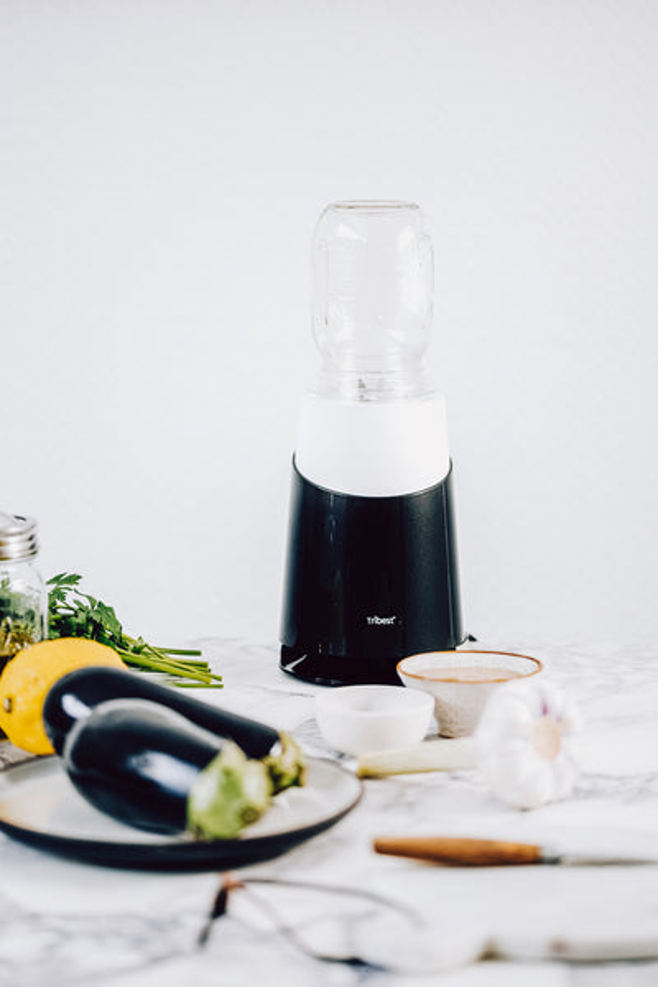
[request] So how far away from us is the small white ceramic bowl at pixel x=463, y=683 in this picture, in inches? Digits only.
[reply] 44.4
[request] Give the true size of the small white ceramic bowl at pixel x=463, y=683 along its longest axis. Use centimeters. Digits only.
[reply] 8.3
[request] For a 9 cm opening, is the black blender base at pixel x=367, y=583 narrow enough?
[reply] no
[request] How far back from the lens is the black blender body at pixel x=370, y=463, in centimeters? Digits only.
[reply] 125.7
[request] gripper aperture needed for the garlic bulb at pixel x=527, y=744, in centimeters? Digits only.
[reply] 4.9
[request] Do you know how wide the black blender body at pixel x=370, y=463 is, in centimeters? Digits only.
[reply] 10.2
